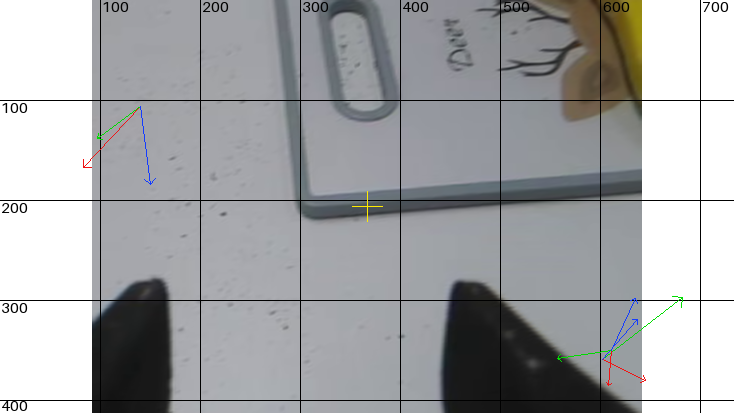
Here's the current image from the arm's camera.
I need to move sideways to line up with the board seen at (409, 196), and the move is 5.8 cm to the right.
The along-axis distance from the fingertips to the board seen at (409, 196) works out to 25.7 cm.
